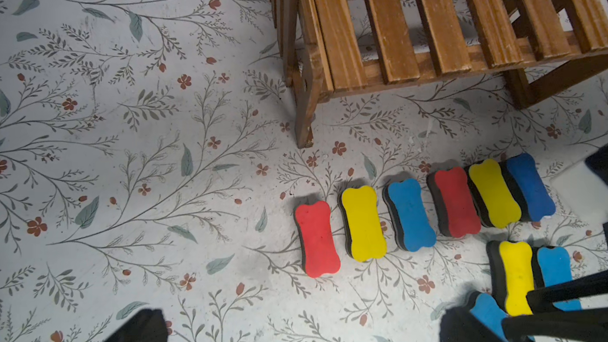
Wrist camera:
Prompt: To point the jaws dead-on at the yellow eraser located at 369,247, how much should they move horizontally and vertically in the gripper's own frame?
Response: Right: 7.4 cm, down: 12.7 cm.

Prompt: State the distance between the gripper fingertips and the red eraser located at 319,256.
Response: 20.7 cm.

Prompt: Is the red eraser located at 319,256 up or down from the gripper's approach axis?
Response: Down.

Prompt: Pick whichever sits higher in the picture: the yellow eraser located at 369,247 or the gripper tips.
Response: The yellow eraser located at 369,247.

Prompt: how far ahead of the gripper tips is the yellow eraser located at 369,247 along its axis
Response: 16.9 cm.

